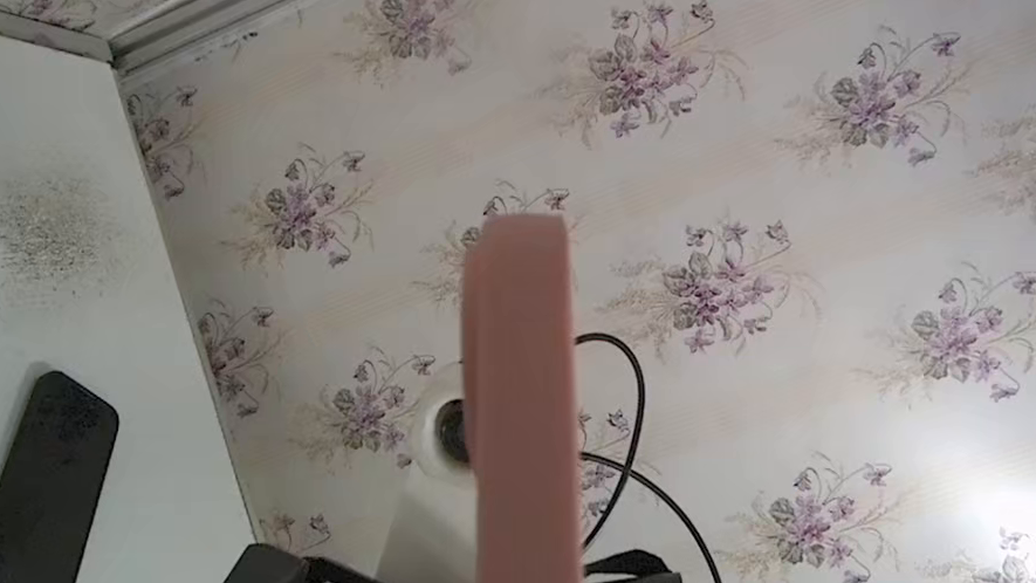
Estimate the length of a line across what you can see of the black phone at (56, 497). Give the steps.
Physical size ≈ 6.7 cm
Opposite edges: (0, 477), (95, 511)
Apparent size = √((95 - 0)² + (511 - 477)²) = 101 px
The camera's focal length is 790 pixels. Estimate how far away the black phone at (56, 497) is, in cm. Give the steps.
Depth = focal length · physical size / apparent size = 790 · 6.7 / 101 = 52.4 cm
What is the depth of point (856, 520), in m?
0.76
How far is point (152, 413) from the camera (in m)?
0.68
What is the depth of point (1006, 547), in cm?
73.7
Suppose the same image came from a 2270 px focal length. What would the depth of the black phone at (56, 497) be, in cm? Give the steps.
Depth = focal length · physical size / apparent size = 2270 · 6.7 / 101 = 150.6 cm
